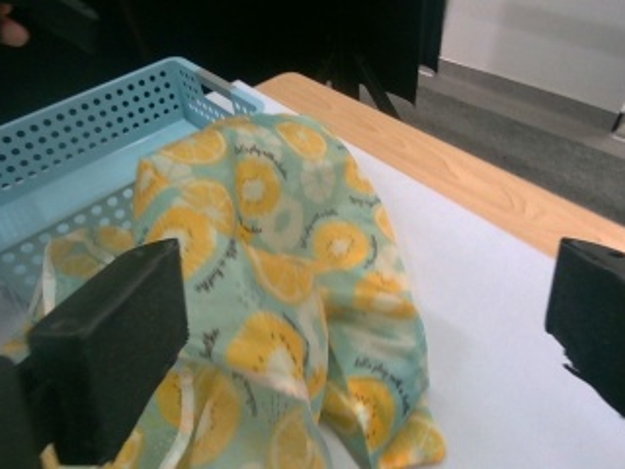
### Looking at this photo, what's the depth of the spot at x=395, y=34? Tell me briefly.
The spot at x=395, y=34 lies at roughly 135.8 centimetres from the camera.

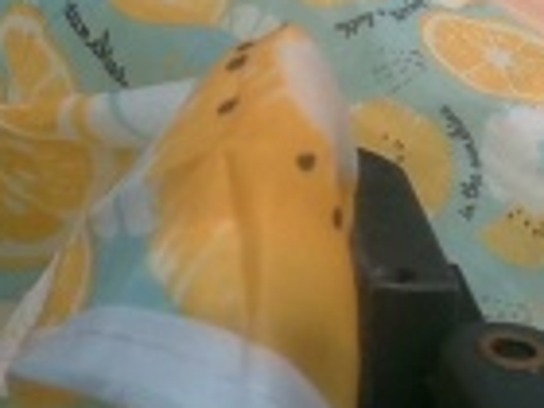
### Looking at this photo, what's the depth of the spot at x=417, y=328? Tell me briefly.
The spot at x=417, y=328 lies at roughly 7.8 centimetres from the camera.

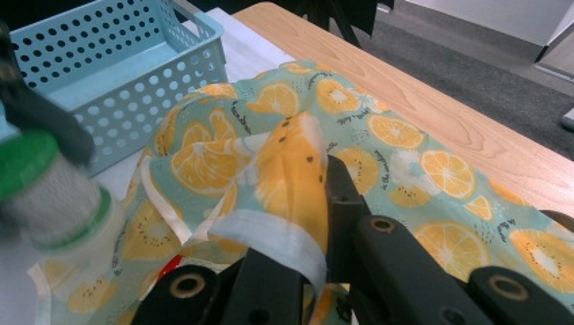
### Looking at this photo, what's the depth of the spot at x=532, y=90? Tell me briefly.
The spot at x=532, y=90 lies at roughly 120.0 centimetres from the camera.

